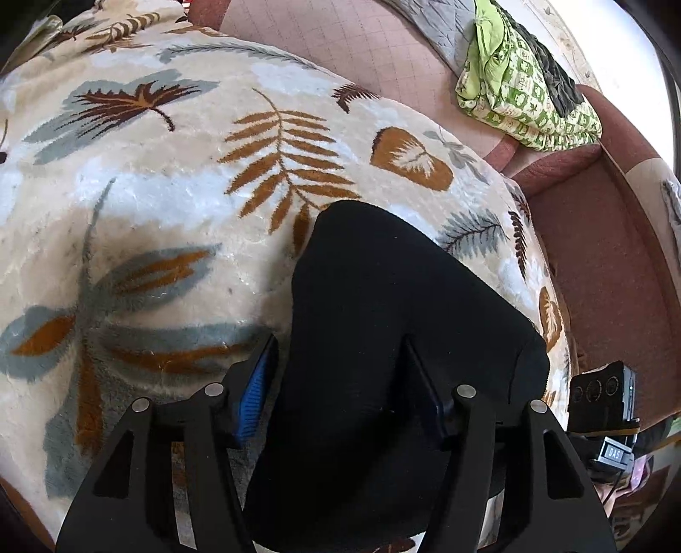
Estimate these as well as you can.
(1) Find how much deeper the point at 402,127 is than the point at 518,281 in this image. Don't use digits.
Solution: three inches
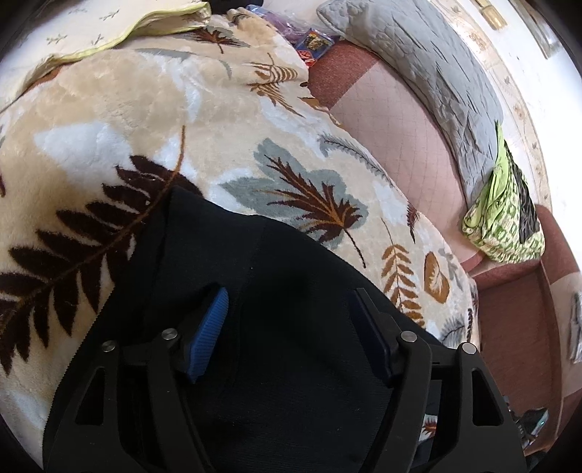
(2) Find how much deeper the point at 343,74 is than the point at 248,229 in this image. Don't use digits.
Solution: nine inches
